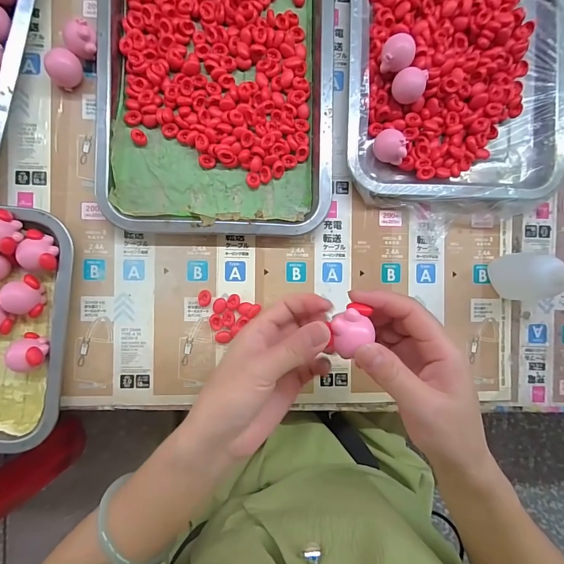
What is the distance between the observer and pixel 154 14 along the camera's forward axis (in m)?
0.30

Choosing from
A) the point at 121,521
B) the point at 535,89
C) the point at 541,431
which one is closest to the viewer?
the point at 121,521

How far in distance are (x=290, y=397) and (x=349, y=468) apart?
0.15m

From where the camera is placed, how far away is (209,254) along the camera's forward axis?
32.4 cm

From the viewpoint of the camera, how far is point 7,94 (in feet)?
0.95

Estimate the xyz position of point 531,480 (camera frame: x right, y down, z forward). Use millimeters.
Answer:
(845, 672, 1151)

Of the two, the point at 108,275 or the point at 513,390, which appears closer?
the point at 108,275

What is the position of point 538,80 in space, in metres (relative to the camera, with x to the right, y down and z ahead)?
(0.257, -0.201, 0.339)

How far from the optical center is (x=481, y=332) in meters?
0.34

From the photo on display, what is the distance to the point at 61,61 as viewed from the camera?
0.953ft

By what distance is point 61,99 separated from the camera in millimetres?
312

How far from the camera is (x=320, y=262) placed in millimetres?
333

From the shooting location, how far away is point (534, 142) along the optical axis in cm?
33.3

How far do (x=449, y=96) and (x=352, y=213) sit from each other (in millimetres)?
141

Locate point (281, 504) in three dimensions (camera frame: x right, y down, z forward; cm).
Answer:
(-0.1, 19.0, 28.8)

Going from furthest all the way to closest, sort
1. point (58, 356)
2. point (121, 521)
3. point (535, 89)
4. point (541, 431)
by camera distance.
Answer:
point (541, 431) > point (535, 89) > point (58, 356) > point (121, 521)

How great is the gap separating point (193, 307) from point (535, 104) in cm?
39.5

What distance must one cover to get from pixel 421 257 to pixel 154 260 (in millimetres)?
264

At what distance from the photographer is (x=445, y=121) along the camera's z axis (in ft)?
1.08

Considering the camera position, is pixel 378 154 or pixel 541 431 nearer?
pixel 378 154

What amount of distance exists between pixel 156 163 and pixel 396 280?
0.853 ft

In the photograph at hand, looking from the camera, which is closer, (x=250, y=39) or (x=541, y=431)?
(x=250, y=39)

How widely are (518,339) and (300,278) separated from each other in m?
0.24
